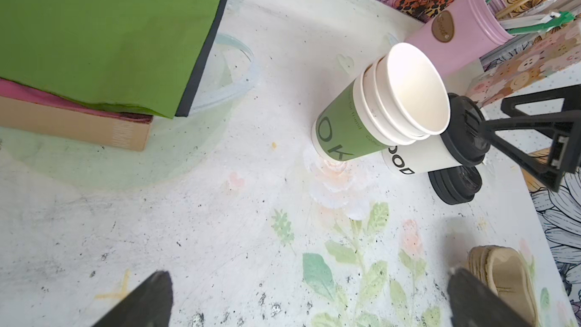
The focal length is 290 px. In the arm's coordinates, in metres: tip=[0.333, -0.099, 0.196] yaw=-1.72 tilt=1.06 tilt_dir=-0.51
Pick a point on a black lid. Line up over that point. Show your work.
Black lid: pixel (467, 144)
Where the gripper would land: (188, 289)
Error right in the image: about 0.255 m
Error up in the image: about 0.135 m
Image right, in the arm's axes = (cos(yaw), sin(yaw)) = (cos(-1.72), sin(-1.72)) = (-0.149, -0.989)
Image up, in the arm's axes = (-sin(yaw), cos(yaw)) = (0.989, -0.149)
Move = error right * image right + error up * image up = 0.255 * (-0.149, -0.989) + 0.135 * (0.989, -0.149) = (0.096, -0.272) m
Target = tip + move = (0.333, -0.099) + (0.096, -0.272) = (0.429, -0.371) m
Distance to move = sqrt(0.096^2 + (-0.272)^2) = 0.288 m
Lined up already (within 0.02 m)? 0.288 >= 0.02, so no
